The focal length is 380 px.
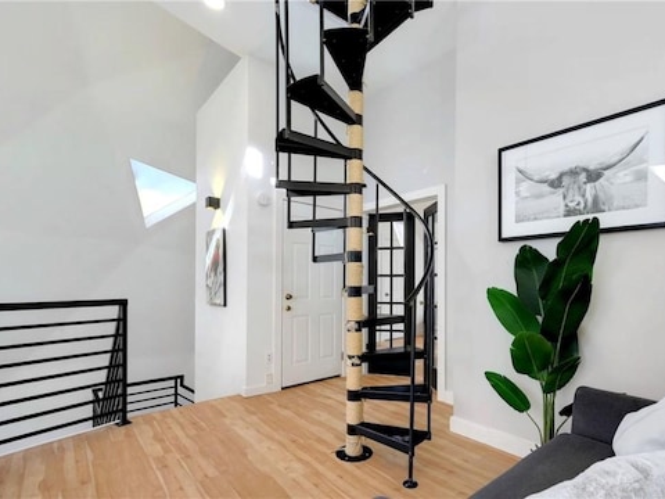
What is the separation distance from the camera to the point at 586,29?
2066mm

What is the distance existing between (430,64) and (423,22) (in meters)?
0.54

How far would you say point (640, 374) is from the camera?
5.95 ft

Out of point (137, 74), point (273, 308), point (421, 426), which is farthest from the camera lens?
point (137, 74)

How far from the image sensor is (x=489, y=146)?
2.57m

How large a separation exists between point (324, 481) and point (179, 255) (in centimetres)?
516

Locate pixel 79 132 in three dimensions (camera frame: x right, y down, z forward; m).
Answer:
(-3.35, -1.57, 5.53)

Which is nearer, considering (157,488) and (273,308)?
(157,488)

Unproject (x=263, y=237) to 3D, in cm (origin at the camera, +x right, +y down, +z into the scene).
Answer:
(-69, -12, 405)

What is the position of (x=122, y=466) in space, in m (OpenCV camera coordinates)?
(-1.26, 1.33, 2.49)

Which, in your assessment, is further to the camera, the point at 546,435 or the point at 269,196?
the point at 269,196

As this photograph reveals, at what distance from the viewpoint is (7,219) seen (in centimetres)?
511

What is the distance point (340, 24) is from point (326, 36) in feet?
5.40

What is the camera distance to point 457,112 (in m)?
2.81

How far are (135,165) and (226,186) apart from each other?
7.87 feet

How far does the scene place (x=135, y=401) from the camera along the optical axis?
6233mm

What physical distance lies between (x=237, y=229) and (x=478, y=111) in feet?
8.73

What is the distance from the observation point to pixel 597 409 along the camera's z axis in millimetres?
1605

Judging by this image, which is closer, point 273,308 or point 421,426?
point 421,426

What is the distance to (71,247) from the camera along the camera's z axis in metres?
5.63

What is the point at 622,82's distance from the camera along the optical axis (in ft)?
6.26

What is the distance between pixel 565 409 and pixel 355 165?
1848 mm

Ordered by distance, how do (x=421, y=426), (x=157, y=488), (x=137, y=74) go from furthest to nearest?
(x=137, y=74), (x=421, y=426), (x=157, y=488)
